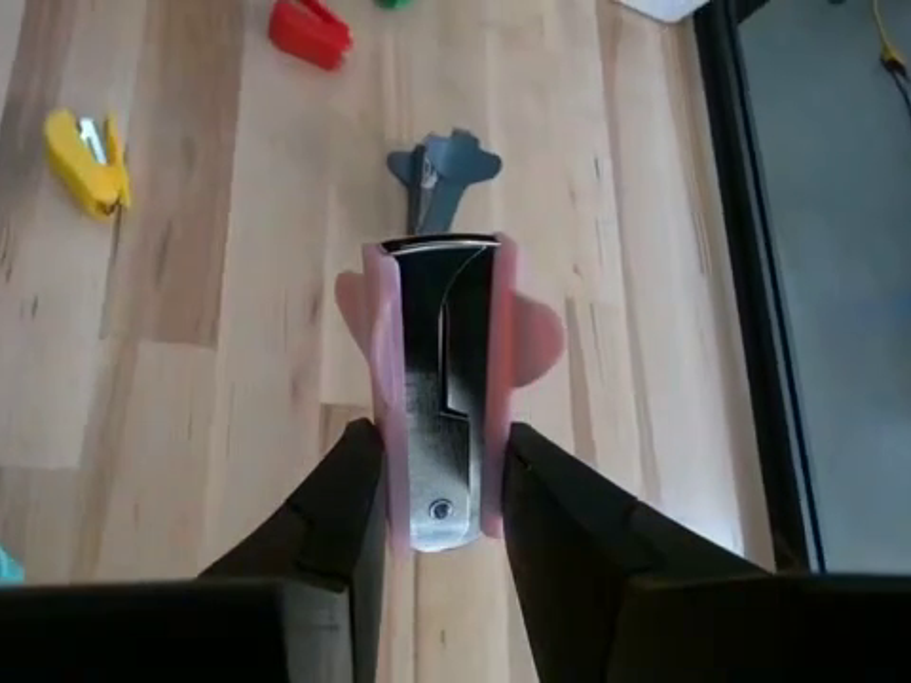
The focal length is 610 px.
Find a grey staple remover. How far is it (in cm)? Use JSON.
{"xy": [443, 173], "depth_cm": 26.8}
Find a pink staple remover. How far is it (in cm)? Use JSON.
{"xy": [437, 361], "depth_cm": 9.6}
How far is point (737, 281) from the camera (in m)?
0.39
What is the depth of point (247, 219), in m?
0.27
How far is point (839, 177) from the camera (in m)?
2.08
